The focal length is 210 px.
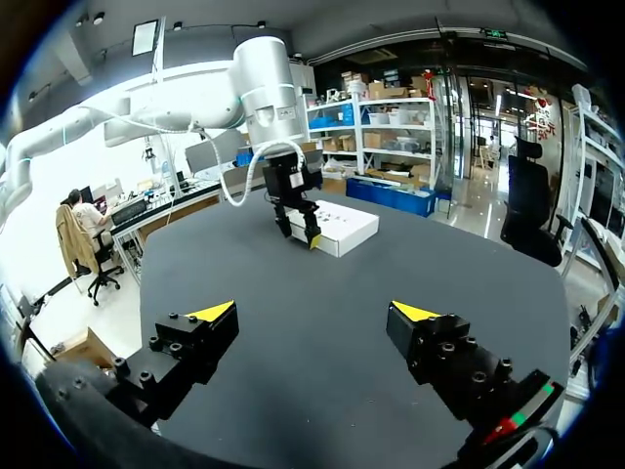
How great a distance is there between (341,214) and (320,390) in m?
0.400

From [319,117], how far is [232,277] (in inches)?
144.84

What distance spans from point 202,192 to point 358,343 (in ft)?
4.937

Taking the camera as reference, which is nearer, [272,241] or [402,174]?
[272,241]

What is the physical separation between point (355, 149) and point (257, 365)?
321.7 centimetres

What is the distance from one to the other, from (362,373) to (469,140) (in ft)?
16.844

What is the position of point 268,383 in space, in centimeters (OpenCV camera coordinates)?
(-5.3, 16.8, 18.5)

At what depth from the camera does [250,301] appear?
0.309 m

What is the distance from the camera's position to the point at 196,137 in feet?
8.832

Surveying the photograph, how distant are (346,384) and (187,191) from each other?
1669 millimetres

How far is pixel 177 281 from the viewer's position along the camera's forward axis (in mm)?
364

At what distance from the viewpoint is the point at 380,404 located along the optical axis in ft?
0.493

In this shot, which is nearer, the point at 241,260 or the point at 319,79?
the point at 241,260

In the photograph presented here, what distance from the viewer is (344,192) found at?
2.282 meters

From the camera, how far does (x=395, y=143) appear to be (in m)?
2.398

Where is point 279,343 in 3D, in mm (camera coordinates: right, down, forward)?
(-45, 139, 236)

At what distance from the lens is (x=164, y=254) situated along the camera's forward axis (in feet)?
1.562

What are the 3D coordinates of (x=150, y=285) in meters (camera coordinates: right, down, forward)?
(-0.375, 0.116, 0.351)

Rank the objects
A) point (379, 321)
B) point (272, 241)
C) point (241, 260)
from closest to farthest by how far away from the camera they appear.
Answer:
1. point (379, 321)
2. point (241, 260)
3. point (272, 241)

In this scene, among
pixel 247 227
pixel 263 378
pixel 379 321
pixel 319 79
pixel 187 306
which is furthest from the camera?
pixel 319 79

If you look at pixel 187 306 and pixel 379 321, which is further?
pixel 187 306

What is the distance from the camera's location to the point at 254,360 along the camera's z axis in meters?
0.213

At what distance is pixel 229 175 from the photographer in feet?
5.596
